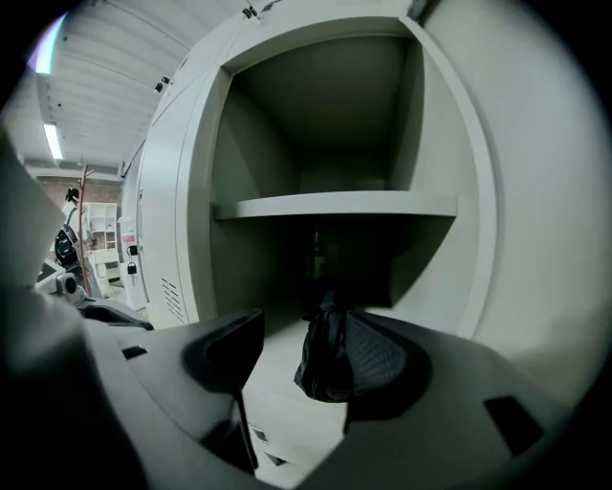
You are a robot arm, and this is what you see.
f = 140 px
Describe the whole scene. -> A wide, round-edged view looks into an open pale locker that is split by a shelf, with gripper jaws and a black item in the foreground. The upper compartment looks empty, while the lower one is in deep shadow with a bottle-like shape inside. To the left, a room with ceiling lights, a wooden pole and white shelving can be seen.
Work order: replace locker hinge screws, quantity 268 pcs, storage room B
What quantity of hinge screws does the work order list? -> 268 pcs
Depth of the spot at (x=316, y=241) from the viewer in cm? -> 43.8
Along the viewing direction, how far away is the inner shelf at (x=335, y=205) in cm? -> 13.2
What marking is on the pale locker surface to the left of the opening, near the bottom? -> It has a row of short, dark slanted lines.
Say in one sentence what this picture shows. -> A gripper with dark-tipped jaws is in front of an open, pale locker with a shelf inside, and there is a black item between the jaws.
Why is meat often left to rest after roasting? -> Resting helps the meat keep its juices when it is sliced.
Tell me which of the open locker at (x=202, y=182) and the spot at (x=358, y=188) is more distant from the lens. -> spot at (x=358, y=188)
